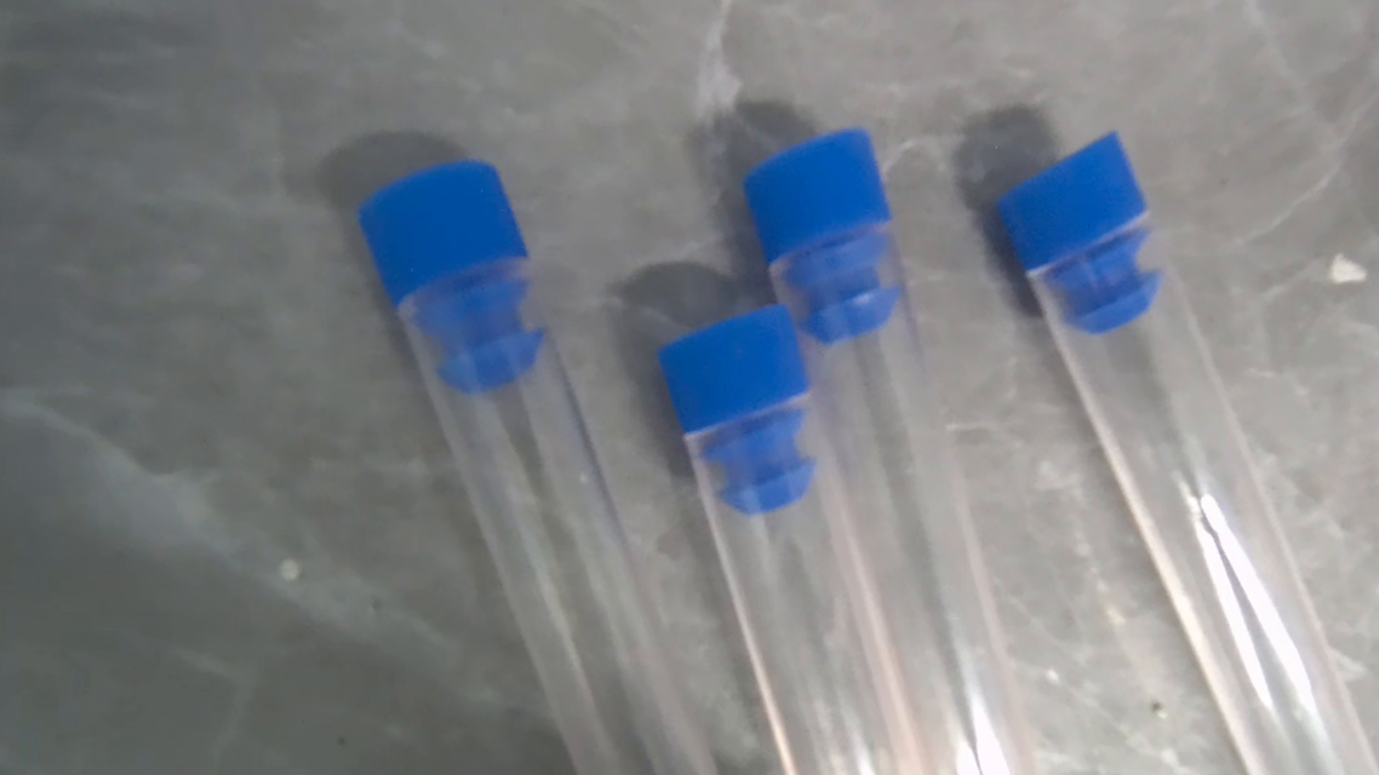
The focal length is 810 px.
I need the length of the blue stopper at pixel (737, 373). Report lengths in centimeters. Round it. Spell it out.
two centimetres
Depth of the blue stopper at pixel (737, 373) from the viewer, in centimeters? Round it. Spell it out.
nine centimetres
